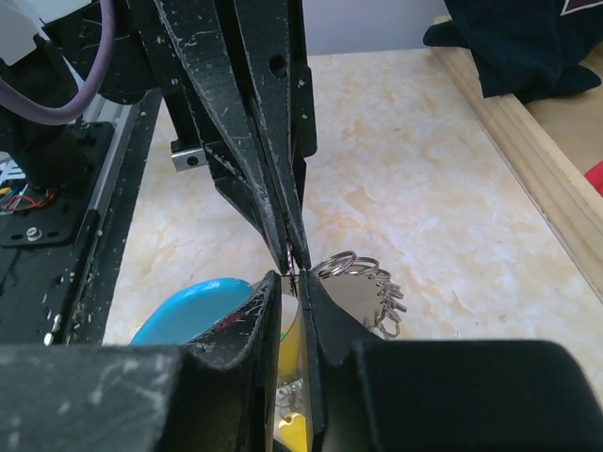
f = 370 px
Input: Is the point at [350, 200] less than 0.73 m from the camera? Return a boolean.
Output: true
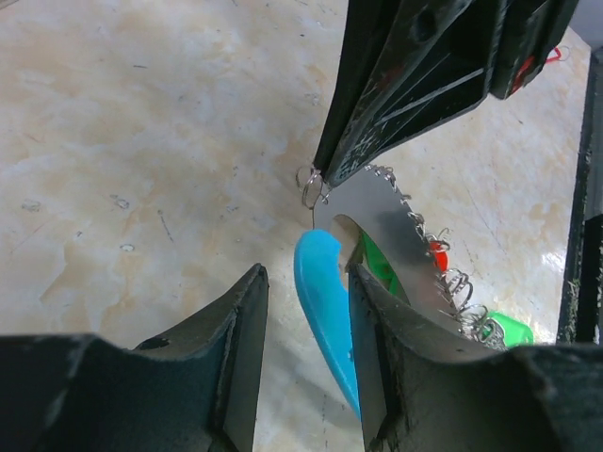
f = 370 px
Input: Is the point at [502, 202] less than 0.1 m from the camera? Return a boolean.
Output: false
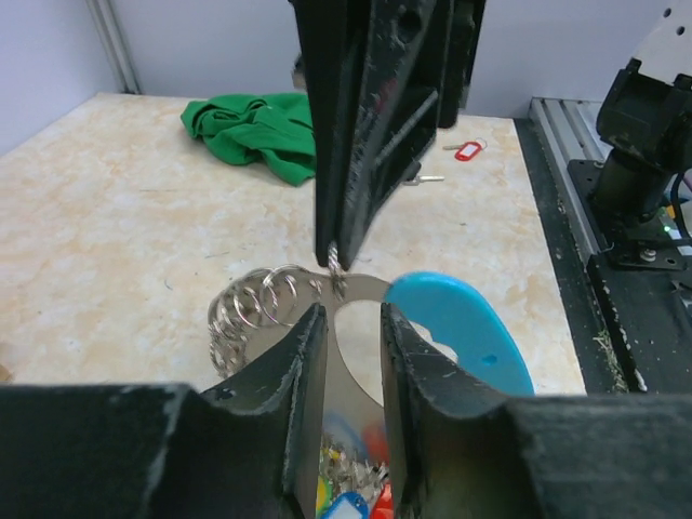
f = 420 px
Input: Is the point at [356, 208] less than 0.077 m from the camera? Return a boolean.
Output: false
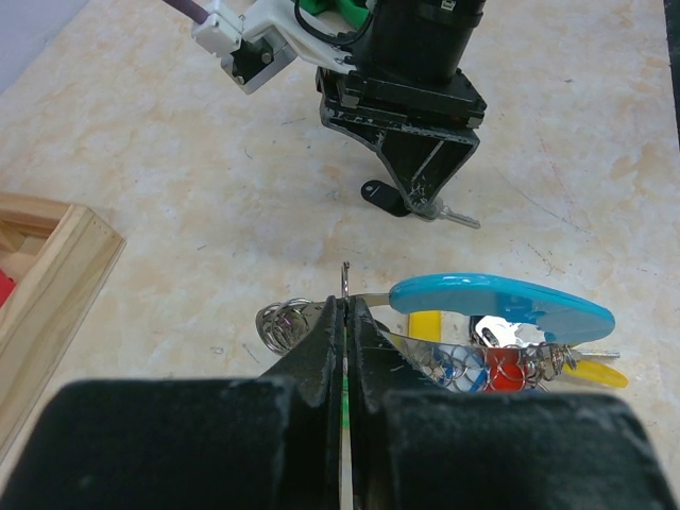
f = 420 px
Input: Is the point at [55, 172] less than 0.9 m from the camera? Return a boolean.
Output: true
